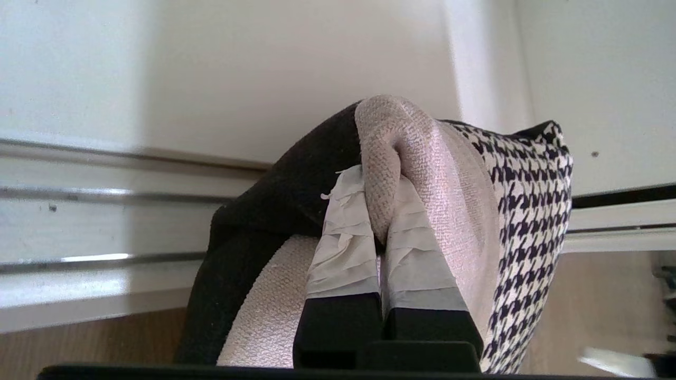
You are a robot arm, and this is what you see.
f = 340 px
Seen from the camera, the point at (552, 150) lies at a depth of 37 cm.
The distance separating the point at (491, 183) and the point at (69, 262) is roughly 30 cm.
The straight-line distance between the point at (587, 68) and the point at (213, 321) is 76 cm.
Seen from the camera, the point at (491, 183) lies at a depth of 25 cm.
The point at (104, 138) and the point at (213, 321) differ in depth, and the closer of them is the point at (213, 321).
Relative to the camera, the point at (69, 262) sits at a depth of 23 cm.
